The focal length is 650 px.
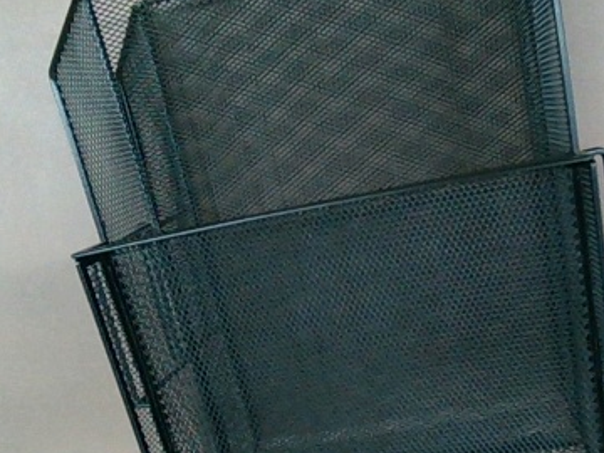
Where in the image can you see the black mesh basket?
(358, 289)

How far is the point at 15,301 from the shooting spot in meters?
0.51

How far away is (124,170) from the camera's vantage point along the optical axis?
1.271 feet

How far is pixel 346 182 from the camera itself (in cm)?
44.8

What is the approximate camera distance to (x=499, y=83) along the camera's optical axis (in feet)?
1.37

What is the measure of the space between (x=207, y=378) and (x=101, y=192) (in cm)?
14.7

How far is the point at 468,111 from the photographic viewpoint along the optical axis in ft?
1.40

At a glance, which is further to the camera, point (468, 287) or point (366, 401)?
point (366, 401)

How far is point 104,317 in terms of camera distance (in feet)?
1.14

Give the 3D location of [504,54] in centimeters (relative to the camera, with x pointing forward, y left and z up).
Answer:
(41.4, -13.0, 11.0)

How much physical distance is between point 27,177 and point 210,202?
0.13m

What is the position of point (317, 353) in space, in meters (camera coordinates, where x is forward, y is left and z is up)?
(0.469, -0.012, -0.092)

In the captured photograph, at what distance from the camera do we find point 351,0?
1.399ft

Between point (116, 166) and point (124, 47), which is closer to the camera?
point (116, 166)

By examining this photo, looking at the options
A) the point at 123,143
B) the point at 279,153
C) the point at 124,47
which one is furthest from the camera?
the point at 279,153

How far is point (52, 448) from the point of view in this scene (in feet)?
1.73

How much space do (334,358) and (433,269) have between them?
98mm

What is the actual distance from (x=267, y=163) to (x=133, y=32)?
0.376ft
